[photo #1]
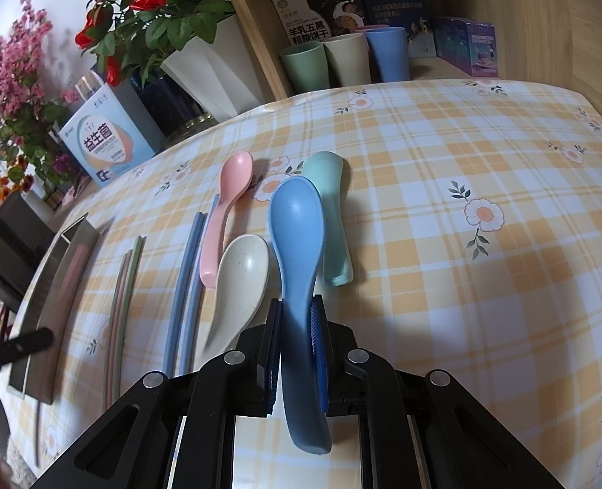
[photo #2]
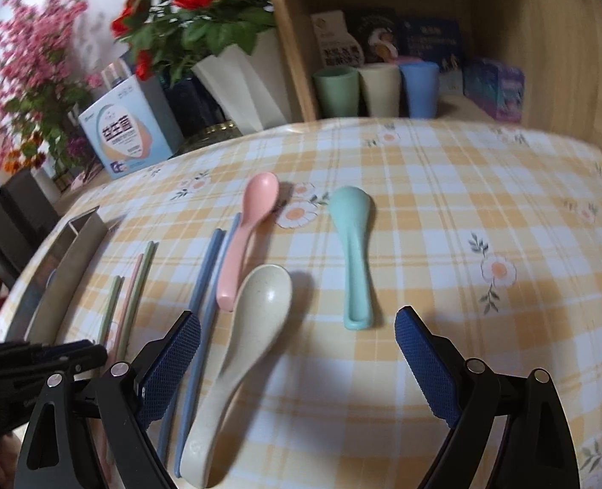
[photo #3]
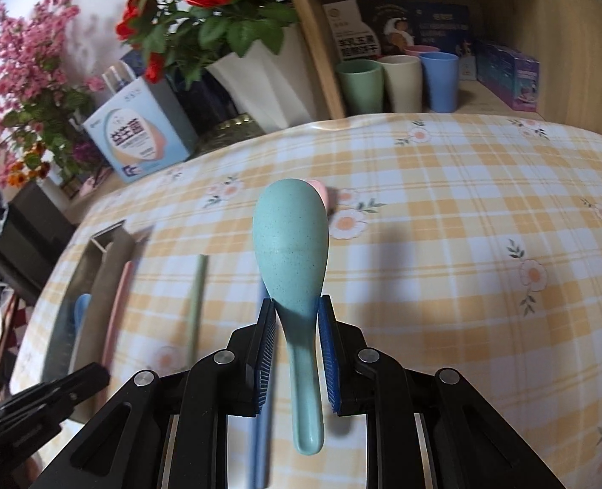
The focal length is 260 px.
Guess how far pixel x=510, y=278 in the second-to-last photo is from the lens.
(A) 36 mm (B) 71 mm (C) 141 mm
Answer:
C
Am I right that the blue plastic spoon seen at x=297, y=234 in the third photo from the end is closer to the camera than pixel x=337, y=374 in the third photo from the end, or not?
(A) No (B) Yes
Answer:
A
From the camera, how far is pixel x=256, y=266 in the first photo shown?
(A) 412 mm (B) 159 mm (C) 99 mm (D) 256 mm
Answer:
B
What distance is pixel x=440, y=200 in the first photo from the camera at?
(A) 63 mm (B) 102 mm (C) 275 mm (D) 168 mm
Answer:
D
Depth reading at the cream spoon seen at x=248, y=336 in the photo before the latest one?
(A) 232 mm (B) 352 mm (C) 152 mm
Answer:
C
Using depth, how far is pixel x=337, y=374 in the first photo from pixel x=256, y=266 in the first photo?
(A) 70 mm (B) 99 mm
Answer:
B
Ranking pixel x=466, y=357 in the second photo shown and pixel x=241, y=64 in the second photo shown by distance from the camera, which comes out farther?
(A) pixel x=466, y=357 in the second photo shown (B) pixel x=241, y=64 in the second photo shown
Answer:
B
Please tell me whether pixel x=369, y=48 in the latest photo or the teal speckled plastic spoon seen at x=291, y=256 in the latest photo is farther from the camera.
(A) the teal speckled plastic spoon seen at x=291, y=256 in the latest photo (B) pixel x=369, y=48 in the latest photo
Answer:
B
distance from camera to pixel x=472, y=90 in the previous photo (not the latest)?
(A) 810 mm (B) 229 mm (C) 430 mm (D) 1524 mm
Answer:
C
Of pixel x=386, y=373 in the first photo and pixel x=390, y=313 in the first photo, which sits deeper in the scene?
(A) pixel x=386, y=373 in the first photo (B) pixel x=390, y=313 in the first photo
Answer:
B
